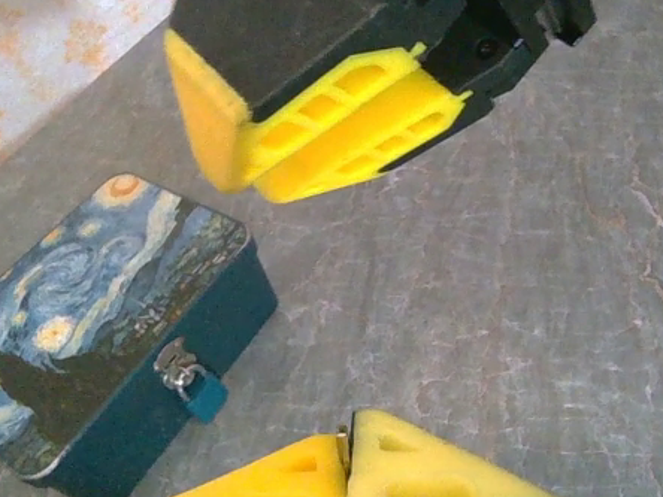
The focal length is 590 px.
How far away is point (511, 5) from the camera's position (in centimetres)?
12.6

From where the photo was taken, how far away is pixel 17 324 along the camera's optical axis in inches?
13.33

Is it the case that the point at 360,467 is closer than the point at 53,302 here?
Yes

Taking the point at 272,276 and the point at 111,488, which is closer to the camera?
the point at 111,488

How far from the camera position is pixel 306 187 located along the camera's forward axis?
16.9 centimetres

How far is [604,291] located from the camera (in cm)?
36.6

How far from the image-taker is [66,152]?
56.0 centimetres

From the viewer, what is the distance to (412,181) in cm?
45.4

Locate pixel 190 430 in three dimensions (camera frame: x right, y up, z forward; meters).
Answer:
(-0.086, -0.111, 0.361)

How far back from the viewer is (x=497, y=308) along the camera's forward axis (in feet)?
1.222

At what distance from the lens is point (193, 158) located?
0.519m

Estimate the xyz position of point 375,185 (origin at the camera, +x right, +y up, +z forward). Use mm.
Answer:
(34, 49, 458)

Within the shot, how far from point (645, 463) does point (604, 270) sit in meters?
0.122

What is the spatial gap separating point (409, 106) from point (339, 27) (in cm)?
5.1

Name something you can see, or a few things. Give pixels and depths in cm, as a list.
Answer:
- blue swirl-painted box (79, 320): 33.2 cm
- padlock (202, 390): 34.8 cm
- silver key (345, 439): 8.5 cm

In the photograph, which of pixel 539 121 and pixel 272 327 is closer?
pixel 272 327

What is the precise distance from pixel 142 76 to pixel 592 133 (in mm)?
446

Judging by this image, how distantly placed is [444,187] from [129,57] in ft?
1.333
